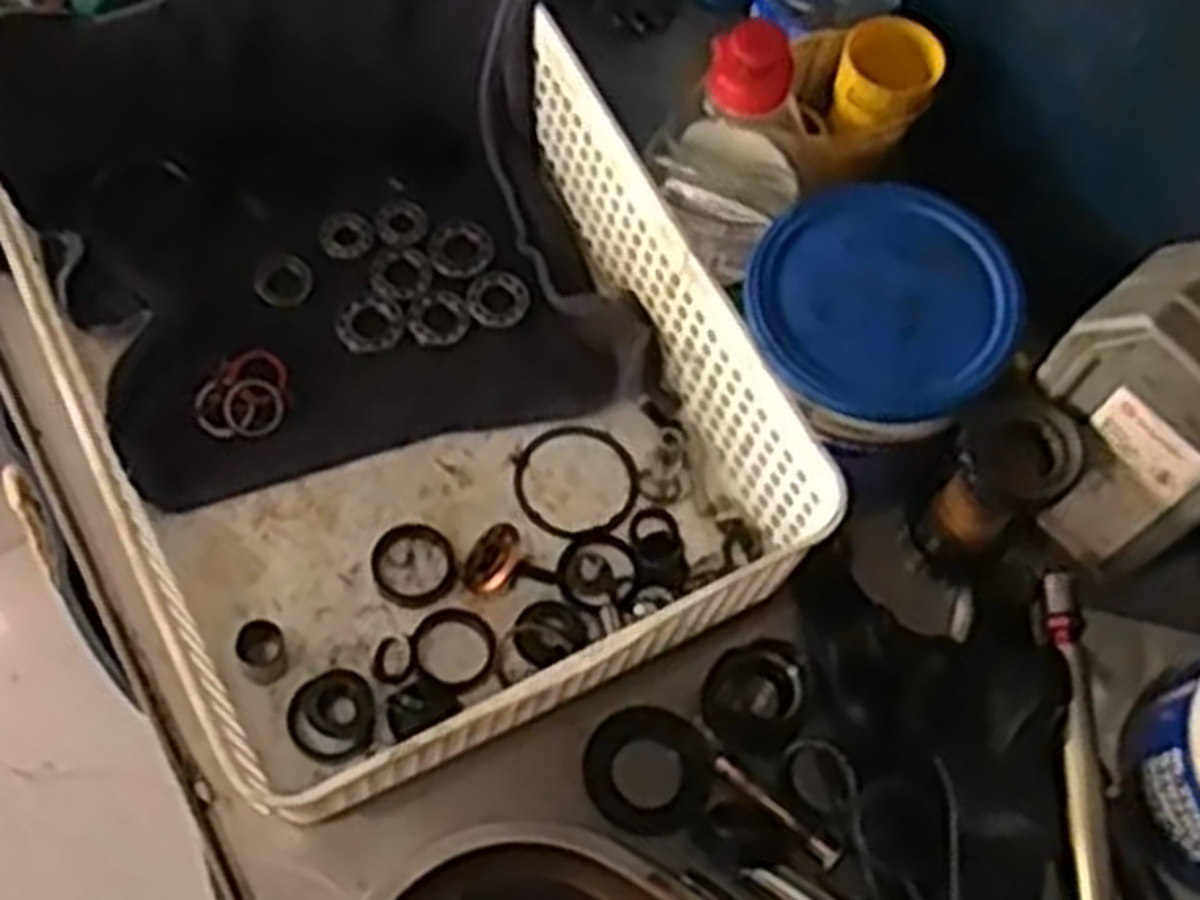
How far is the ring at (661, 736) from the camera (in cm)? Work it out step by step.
Endpoints: (648, 705), (648, 837)
True size ≈ 5.2 cm
Size in the image = 837 − 705 = 132 px
Focal length ≈ 1420 px
Depth = focal length × true size / size in the image = 1420 × 5.2 / 132 = 55.9 cm
